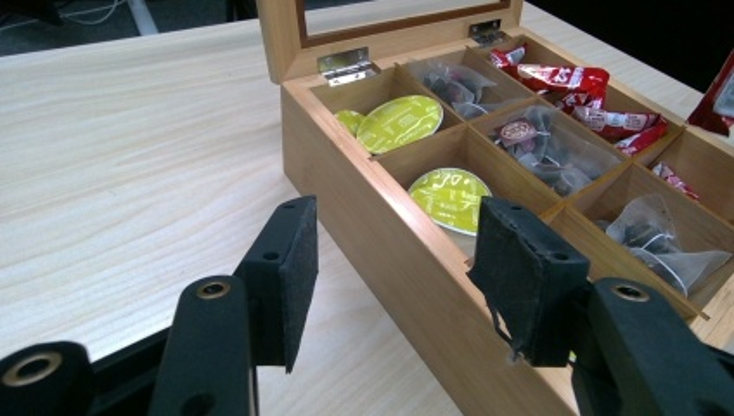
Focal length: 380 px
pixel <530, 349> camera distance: 8 centimetres
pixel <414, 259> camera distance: 17 centimetres
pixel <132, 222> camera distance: 23 centimetres
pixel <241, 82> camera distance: 34 centimetres
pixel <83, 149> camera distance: 27 centimetres
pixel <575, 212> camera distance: 18 centimetres
